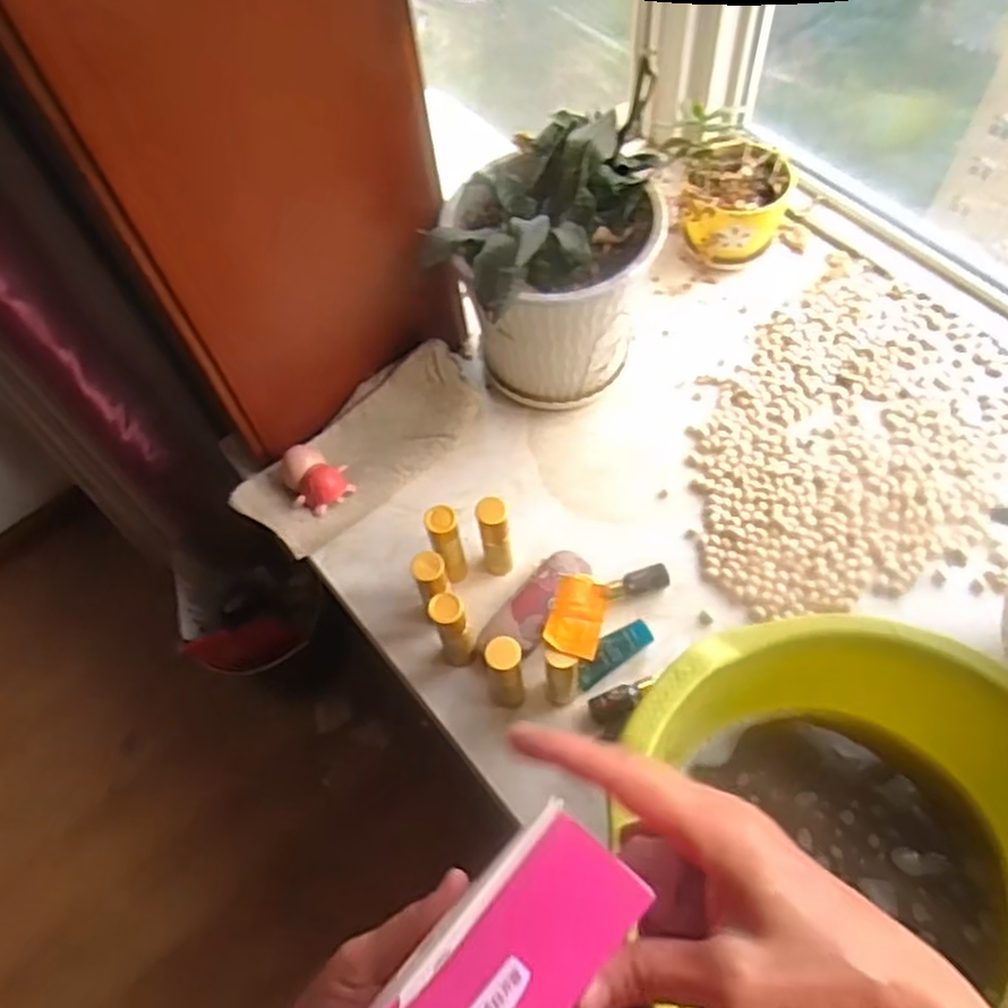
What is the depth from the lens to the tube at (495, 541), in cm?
86.6
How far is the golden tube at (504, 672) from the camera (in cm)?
79.1
